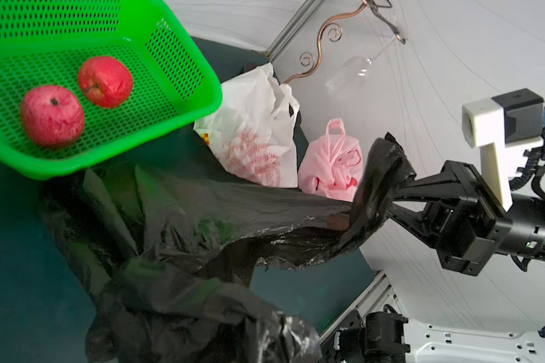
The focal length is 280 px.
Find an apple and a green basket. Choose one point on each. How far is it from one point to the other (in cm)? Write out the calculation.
Apple: at (104, 77), depth ≈ 41.7 cm
Green basket: at (2, 30), depth ≈ 38.9 cm
Gap across the image ≈ 13.5 cm
Depth gap = 41.7 − 38.9 = 2.8 cm
Total distance = √(gap across the image² + depth gap²) = √(13.5² + 2.8²) = 13.8 cm
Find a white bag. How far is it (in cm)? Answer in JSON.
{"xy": [247, 132], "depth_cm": 56.6}
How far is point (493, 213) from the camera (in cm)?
24.6
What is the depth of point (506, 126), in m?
0.228
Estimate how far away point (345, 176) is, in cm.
61.9
